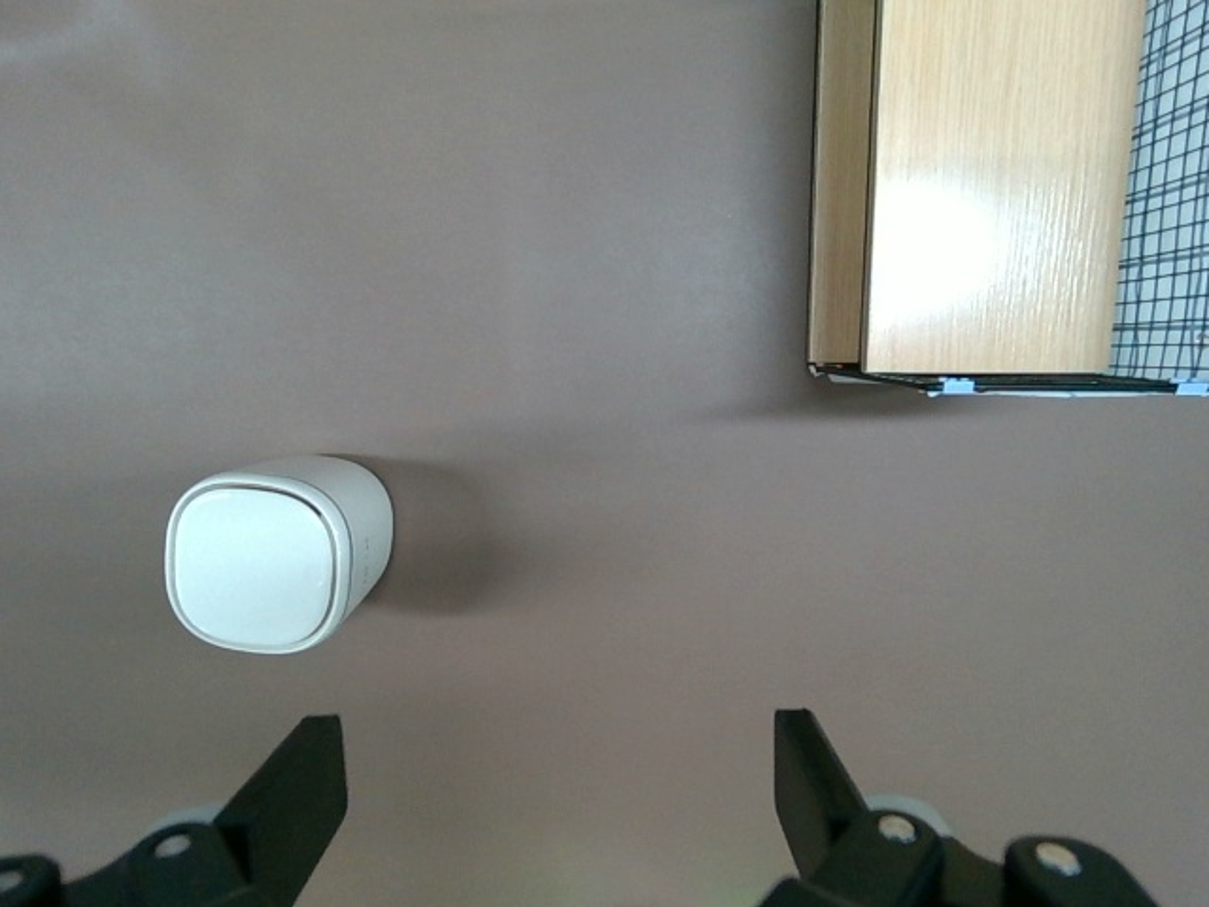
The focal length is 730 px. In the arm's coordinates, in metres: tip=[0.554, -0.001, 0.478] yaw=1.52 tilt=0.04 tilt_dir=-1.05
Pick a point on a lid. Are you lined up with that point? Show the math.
Lid: pixel (254, 556)
Spot straight below the gripper: (624, 432)
Error right in the image ≈ -0.257 m
Error up in the image ≈ -0.066 m
Image right, in the arm's axes = (cos(yaw), sin(yaw)) = (cos(1.52), sin(1.52)) = (0.051, 0.999)
Image up, in the arm's axes = (-sin(yaw), cos(yaw)) = (-0.999, 0.051)
Move = error right × image right + error up × image up = -0.257 × (0.051, 0.999) + (-0.066) × (-0.999, 0.051) = (0.053, -0.260) m
Target = tip + move = (0.554, -0.001) + (0.053, -0.260) = (0.607, -0.261) m
Distance to move = √(0.053² + (-0.260)²) = 0.265 m
Lined up (within 0.02 m)? 0.265 ≥ 0.02, so no
